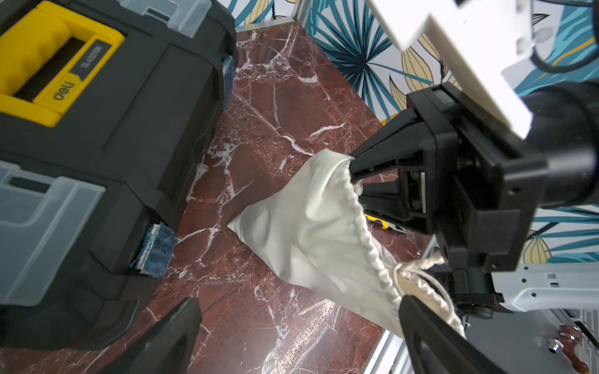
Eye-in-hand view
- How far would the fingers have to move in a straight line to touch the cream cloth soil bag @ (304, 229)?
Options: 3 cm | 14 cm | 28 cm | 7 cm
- 7 cm
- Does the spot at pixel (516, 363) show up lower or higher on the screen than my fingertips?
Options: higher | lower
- lower
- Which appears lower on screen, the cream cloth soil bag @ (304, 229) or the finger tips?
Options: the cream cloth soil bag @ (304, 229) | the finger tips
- the finger tips
